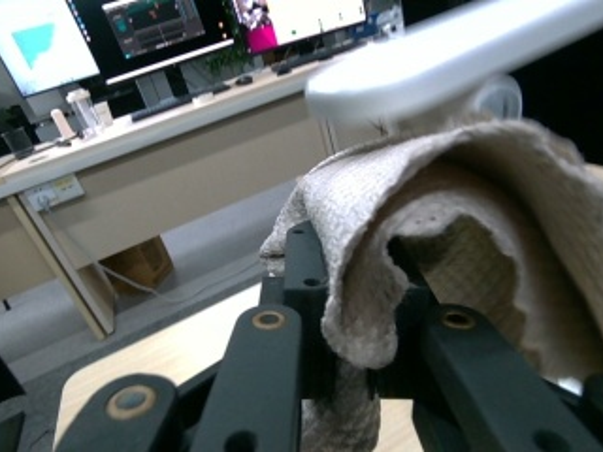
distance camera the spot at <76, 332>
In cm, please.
182.1 cm
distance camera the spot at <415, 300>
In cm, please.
7.6 cm
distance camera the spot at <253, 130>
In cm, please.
166.2 cm
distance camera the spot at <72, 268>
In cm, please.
157.5 cm
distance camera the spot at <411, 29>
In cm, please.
145.0 cm
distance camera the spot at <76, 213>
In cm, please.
151.2 cm
